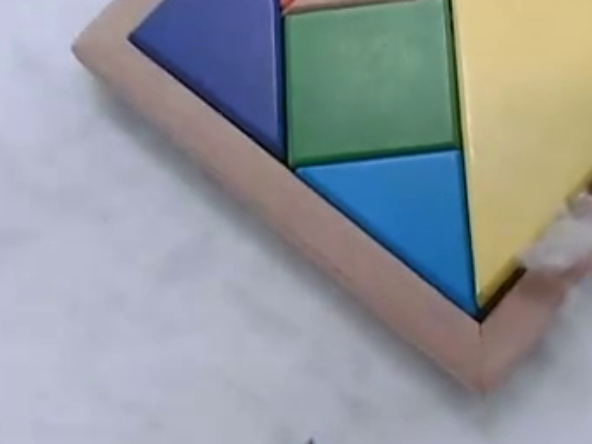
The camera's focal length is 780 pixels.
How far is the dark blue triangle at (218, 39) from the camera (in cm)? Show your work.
Physical size ~ 3.4 cm
Edges: (132, 42), (280, 37)
Size in the image = sqrt((280 - 132)**2 + (42 - 37)**2) = 148 px
Distance from the camera = focal length * physical size / size in the image = 780 * 3.4 / 148 = 17.9 cm
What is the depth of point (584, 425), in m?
0.148
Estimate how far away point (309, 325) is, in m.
0.164
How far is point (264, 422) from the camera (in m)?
0.161
